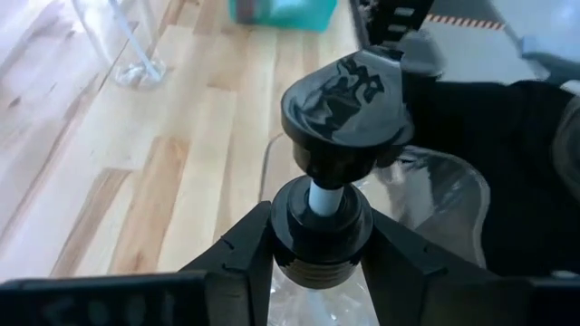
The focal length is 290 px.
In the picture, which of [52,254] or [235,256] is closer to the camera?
[235,256]

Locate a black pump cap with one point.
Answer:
(344, 100)

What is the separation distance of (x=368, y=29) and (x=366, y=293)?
781 mm

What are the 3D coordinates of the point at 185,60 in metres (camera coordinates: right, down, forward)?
(-0.159, -0.157, 0.434)

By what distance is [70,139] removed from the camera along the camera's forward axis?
1.079ft

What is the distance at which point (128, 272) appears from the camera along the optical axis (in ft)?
0.867

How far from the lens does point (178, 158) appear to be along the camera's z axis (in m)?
0.339

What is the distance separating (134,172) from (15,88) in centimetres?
19.6

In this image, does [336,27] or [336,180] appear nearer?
[336,180]

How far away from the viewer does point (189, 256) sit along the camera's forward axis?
0.281 meters

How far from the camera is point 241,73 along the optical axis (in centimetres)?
43.9

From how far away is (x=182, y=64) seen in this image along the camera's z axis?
1.406 ft

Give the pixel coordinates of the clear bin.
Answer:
(435, 196)

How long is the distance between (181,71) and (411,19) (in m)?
0.692

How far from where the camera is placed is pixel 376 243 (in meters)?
0.084

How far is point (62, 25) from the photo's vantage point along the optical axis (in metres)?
0.432

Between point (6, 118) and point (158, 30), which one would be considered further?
point (158, 30)

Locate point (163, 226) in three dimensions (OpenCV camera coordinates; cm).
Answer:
(-12.9, 6.1, 29.2)
